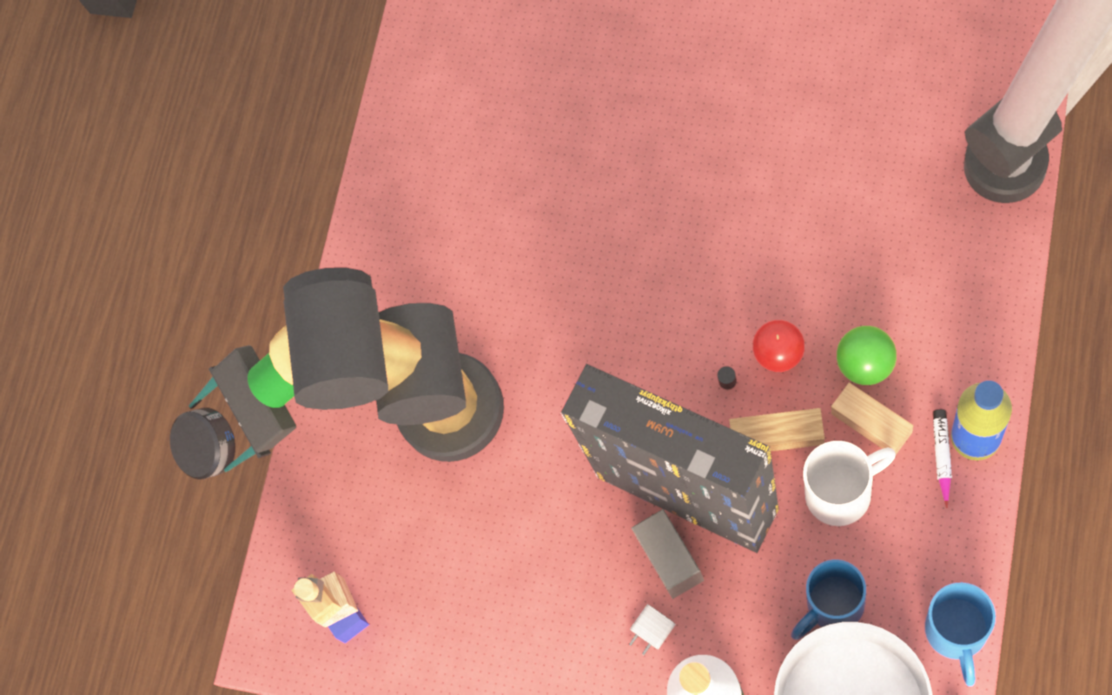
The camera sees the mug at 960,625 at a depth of 6.2 feet.
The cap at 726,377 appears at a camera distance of 6.6 feet.
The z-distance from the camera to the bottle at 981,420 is 6.0 feet.
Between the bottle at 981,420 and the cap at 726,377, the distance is 1.1 feet.
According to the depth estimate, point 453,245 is 7.1 feet from the camera.
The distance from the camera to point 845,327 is 6.7 feet.
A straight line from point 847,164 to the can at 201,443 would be 2.9 feet long.
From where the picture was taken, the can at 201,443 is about 6.6 feet away.
